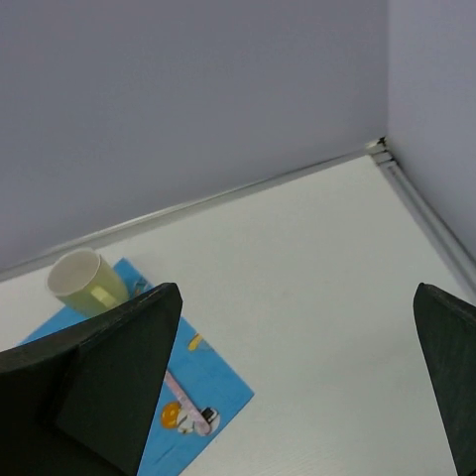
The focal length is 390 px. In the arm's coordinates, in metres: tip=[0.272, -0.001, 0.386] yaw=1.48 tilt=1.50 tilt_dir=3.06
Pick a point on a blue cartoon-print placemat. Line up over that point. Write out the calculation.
Blue cartoon-print placemat: at (212, 386)
Going straight down, the gripper lands at: (350, 452)
Gap right in the image ≈ -0.181 m
Gap up in the image ≈ 0.086 m
Image right, in the arm's axes = (cos(yaw), sin(yaw)) = (cos(1.48), sin(1.48)) = (0.091, 0.996)
Image up, in the arm's axes = (-sin(yaw), cos(yaw)) = (-0.996, 0.091)
Move = gap right × image right + gap up × image up = -0.181 × (0.091, 0.996) + 0.086 × (-0.996, 0.091) = (-0.102, -0.172) m
Goal = tip + move = (0.272, -0.001) + (-0.102, -0.172) = (0.170, -0.173) m
Length of the move = √((-0.102)² + (-0.172)²) = 0.200 m
Lined up before moving (within 0.02 m)? 0.200 ≥ 0.02, so no
